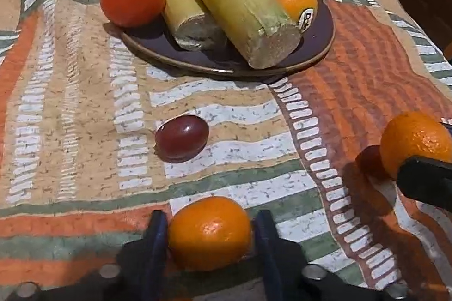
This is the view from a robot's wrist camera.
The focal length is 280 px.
Question: Which edge of the photo, right or left, is the striped patchwork cloth near (0,161) nearer to?
Answer: left

Question: Ignoring the half of the frame that the part of the dark round plate near (152,40) is missing from, which half remains to look at, left or right?
Answer: left

